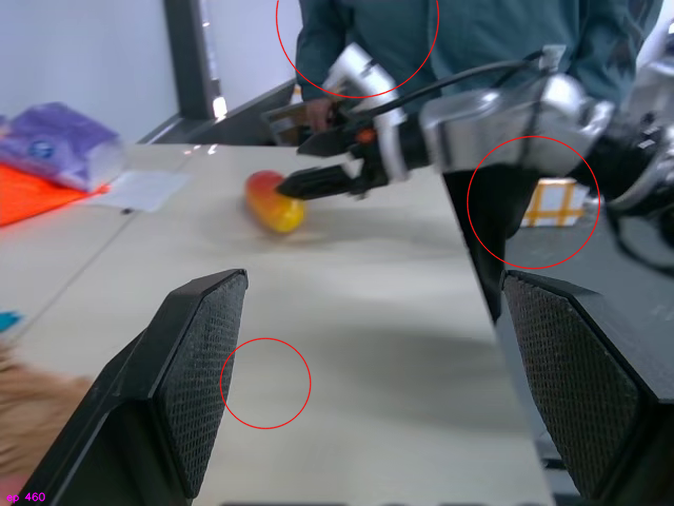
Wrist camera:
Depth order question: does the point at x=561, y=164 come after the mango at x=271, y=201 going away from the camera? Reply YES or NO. NO
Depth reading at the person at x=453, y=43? Its depth is about 668 mm.
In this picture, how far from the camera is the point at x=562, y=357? Close to 76 mm.
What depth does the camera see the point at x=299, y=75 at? Approximately 788 mm.
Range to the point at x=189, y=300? 75 mm from the camera.
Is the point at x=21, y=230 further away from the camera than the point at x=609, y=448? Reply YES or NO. YES
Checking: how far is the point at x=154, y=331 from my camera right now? I'd estimate 68 mm.
